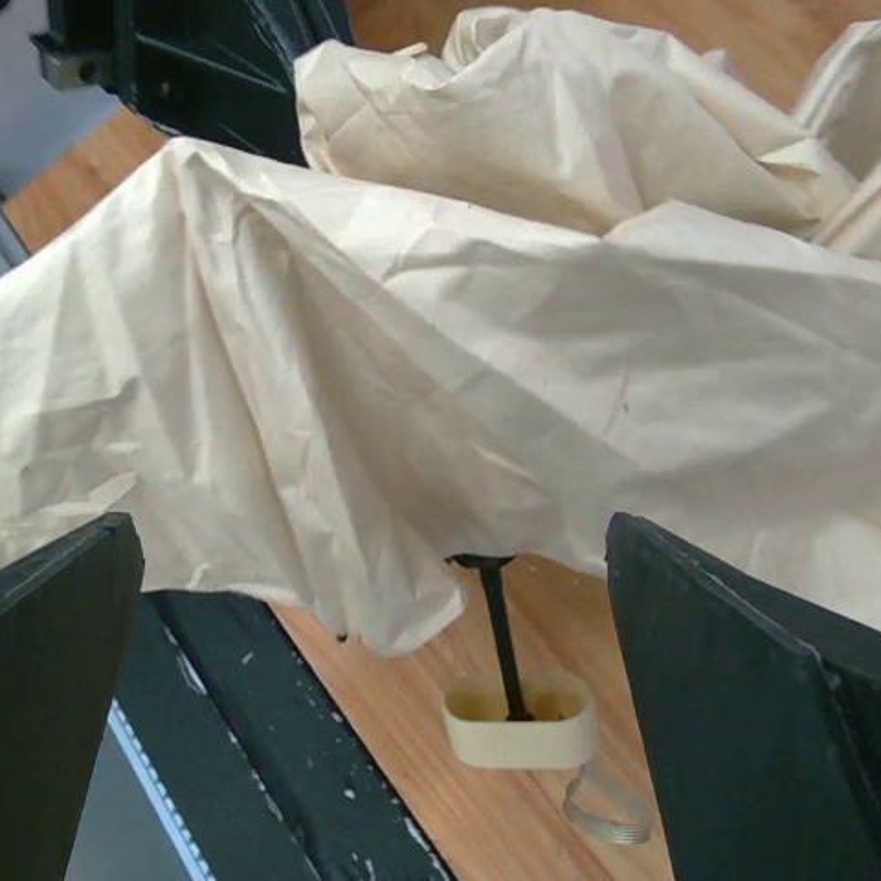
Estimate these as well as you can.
Suppose a depth-based mist overlay is applied to the picture. Which of the canopy near (522, 368) or the handle near (522, 744) would be hidden more by the mist?

the handle

Were the photo printed and hung upside down on a wall, which of the canopy near (522, 368) or the handle near (522, 744) would be seen nearer the floor?

the canopy

Scanning the photo from top to bottom, do you reach the canopy near (522, 368) after the handle near (522, 744)?

no

Is it correct to say that the handle near (522, 744) sits nearer to the camera than the canopy near (522, 368)?

no

